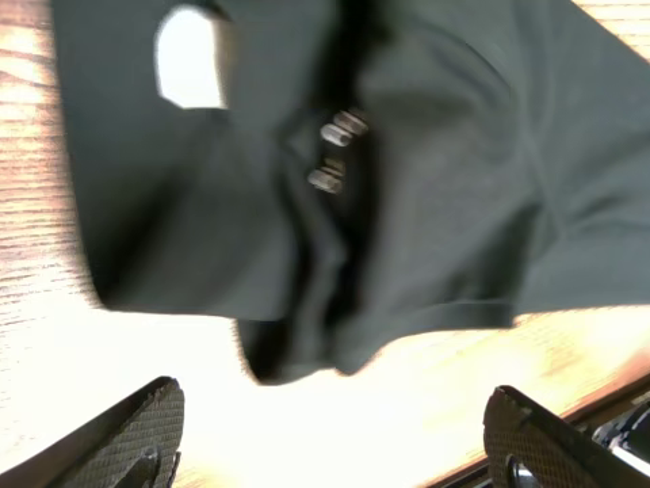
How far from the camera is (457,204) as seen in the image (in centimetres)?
25.1

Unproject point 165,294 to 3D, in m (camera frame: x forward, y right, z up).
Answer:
(0.195, -0.070, -0.022)

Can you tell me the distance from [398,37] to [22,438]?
0.244 m

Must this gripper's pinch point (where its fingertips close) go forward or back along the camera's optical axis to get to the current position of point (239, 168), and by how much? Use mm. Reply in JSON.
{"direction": "forward", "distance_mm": 94}

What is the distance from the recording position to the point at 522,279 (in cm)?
30.9

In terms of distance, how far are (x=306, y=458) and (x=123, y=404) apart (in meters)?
0.254

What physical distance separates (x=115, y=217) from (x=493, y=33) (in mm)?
194

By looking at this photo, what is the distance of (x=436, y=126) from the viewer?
0.220 m

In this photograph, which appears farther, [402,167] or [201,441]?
[201,441]

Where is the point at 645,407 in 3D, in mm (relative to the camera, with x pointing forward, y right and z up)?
(513, 387, -197)

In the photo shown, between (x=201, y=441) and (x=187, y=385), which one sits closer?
(x=187, y=385)

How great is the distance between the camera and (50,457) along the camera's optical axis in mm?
61

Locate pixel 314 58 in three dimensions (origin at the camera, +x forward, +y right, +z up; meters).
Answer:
(0.184, -0.004, 0.077)

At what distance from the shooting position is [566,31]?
0.237 meters

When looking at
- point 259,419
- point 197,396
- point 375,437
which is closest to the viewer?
point 197,396

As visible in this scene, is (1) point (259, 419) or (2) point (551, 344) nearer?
(1) point (259, 419)

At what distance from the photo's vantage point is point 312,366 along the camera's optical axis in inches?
10.05

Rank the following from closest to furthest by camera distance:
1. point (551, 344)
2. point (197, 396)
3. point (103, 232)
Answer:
point (103, 232) → point (197, 396) → point (551, 344)

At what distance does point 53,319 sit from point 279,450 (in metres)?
0.167

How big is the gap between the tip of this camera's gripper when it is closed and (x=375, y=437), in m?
0.261

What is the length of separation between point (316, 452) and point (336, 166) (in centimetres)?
20.3

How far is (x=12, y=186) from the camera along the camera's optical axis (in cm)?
15.4

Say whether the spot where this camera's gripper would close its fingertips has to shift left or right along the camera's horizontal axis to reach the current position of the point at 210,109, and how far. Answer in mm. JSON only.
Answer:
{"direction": "left", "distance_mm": 46}

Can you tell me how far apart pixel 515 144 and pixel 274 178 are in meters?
0.150

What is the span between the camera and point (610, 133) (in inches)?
11.56

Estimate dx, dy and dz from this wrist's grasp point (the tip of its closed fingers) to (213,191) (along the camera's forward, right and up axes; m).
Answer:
(0.092, -0.049, 0.056)

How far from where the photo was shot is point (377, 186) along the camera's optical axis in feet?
0.712
